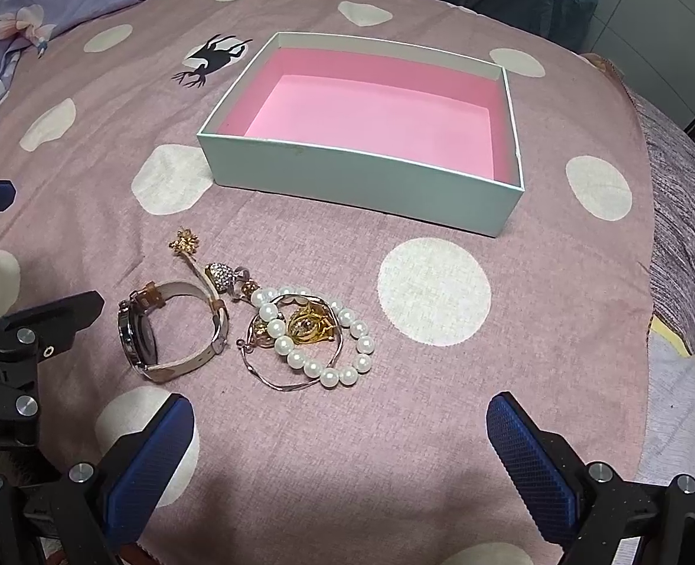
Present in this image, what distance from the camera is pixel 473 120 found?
0.28 metres

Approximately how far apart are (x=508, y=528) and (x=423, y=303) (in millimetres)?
139

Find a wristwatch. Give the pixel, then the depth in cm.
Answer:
[160,335], 19.4 cm

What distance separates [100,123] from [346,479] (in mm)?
355

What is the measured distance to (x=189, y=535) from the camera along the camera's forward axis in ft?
0.47

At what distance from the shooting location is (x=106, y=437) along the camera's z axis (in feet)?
0.53

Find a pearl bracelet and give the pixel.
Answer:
[332, 346]

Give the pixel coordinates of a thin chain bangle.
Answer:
(279,375)

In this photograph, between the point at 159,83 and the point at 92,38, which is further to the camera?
the point at 92,38

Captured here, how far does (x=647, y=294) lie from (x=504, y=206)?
14.2 cm

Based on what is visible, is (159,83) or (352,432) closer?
(352,432)

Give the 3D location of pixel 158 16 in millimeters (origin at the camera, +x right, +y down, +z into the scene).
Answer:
(-255, -369, 348)

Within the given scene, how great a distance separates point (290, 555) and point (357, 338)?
0.12 m

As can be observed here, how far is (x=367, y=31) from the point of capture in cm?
34.2

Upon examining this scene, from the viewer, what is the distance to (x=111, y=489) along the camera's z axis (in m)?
0.06

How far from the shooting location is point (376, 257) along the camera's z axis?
0.22m

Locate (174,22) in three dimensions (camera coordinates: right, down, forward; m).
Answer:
(-0.219, -0.337, 0.339)

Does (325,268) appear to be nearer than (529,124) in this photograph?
Yes

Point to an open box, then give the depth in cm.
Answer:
(368, 186), 21.5 cm

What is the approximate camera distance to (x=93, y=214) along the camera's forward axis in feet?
0.72

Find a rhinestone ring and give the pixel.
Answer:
(219, 273)

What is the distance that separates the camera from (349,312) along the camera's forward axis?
198mm
